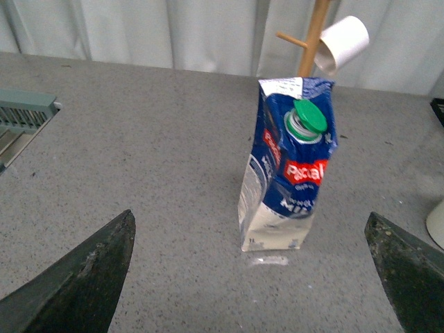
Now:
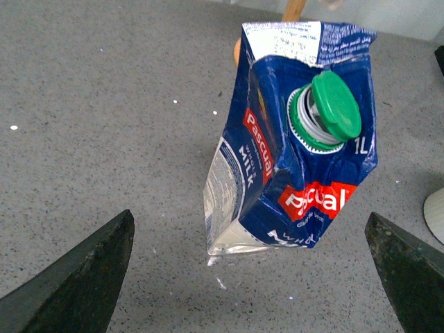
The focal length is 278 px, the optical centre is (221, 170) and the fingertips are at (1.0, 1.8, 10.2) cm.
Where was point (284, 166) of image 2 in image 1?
[282, 145]
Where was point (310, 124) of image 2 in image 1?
[297, 126]
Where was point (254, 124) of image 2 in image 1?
[270, 138]
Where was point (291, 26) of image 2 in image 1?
[285, 79]
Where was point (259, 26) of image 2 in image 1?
[267, 80]
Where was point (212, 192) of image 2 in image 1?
[244, 201]
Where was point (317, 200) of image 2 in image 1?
[309, 175]
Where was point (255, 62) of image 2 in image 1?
[266, 97]
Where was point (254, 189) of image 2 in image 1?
[271, 178]
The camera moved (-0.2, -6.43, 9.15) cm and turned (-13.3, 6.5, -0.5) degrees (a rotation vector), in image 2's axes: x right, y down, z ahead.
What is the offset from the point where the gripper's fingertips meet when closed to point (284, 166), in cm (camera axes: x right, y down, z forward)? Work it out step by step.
In image 1: (282, 145)
Lens distortion: small
With the camera's turn undone = (282, 145) rotated by (13.3, -6.5, 0.5) degrees = (252, 79)
Shift in y = 79 - 166 = -87 px
Pixels from centre = 79 - 170 = -91 px
Depth = (focal length * move down - pixels from centre * move ahead) / shift = (278 * (-6.43) - (-91) * 9.15) / (-87) = (-1787.54 - (-832.65)) / (-87) = -954.89 / (-87) = 11.0 cm
Right of the camera = (x - centre x) * depth / focal length = (284 - 221) * 11.0 / 278 = 2.5 cm
Down from the camera = (y - centre y) * depth / focal length = (166 - 170) * 11.0 / 278 = -0.2 cm
Offset = (right, down, depth) - fingertips = (2.5, -0.2, 11.0) - (1.0, 1.8, 10.2) = (1.5, -2.0, 0.8) cm
Between the fingers? no
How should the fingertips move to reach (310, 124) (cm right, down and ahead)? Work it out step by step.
In image 1: (297, 126)
Lens distortion: small
With the camera's turn undone = (297, 126) rotated by (13.3, -6.5, 0.5) degrees = (268, 59)
Shift in y = 59 - 124 = -65 px
Pixels from centre = 59 - 170 = -111 px
Depth = (focal length * move down - pixels from centre * move ahead) / shift = (278 * (-6.43) - (-111) * 9.15) / (-65) = (-1787.54 - (-1015.65)) / (-65) = -771.89 / (-65) = 11.9 cm
Right of the camera = (x - centre x) * depth / focal length = (310 - 221) * 11.9 / 278 = 3.8 cm
Down from the camera = (y - centre y) * depth / focal length = (124 - 170) * 11.9 / 278 = -2.0 cm
Offset = (right, down, depth) - fingertips = (3.8, -2.0, 11.9) - (1.0, 1.8, 10.2) = (2.8, -3.8, 1.7) cm
Between the fingers? no
